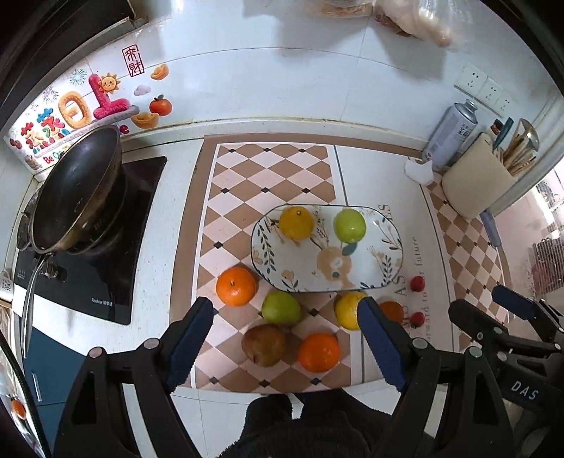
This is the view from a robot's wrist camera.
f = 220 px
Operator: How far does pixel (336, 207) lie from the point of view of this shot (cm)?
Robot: ~39.7 cm
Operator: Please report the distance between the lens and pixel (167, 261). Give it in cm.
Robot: ~36.6 cm
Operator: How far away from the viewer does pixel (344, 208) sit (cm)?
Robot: ~39.8 cm
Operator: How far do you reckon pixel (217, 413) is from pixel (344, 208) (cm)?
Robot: ~118.1 cm
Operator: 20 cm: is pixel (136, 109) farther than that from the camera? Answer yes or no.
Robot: yes
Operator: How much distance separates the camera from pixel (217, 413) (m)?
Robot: ~0.837 m
